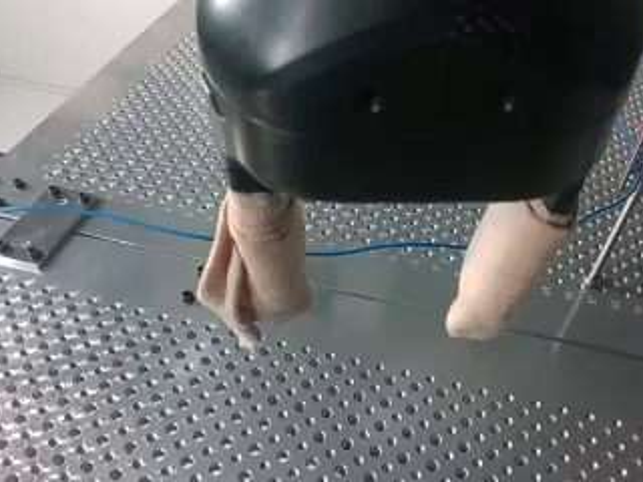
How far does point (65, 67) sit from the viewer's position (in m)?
1.933

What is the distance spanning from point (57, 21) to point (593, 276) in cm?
177.6

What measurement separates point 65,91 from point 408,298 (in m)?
1.778

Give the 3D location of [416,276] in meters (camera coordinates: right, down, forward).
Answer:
(0.086, 0.032, 0.544)

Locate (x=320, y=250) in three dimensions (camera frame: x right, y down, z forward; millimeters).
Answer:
(-1, 8, 564)

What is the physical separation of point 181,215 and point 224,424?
231mm

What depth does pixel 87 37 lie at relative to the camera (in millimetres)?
1846

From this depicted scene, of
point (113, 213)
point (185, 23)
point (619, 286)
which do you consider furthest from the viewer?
point (185, 23)

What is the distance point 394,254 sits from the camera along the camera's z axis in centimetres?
56.4

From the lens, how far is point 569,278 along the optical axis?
552mm

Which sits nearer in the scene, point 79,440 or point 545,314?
point 79,440

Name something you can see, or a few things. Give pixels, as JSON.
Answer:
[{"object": "blue cable", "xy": [372, 248]}]

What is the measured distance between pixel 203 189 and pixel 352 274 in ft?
0.603

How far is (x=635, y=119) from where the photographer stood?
76.3cm

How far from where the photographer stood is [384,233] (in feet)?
1.915

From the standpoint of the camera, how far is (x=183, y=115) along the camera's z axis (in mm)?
718

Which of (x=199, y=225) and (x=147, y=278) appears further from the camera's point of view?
(x=199, y=225)

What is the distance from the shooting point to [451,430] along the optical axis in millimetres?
433
